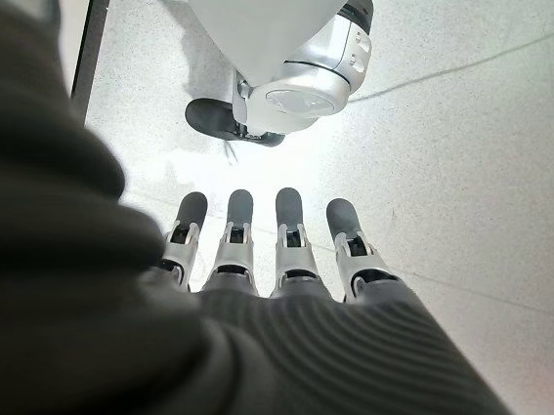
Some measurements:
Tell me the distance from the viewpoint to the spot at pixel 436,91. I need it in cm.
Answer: I'd estimate 53.7 centimeters.
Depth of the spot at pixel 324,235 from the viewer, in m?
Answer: 0.566 meters or so.
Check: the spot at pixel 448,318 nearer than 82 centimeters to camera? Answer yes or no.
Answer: Yes
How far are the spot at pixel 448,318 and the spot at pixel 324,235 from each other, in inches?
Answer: Straight line: 11.9 inches.
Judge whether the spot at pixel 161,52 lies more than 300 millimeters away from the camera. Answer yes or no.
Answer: Yes
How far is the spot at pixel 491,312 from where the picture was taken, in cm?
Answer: Roughly 63.1 centimeters from the viewpoint.
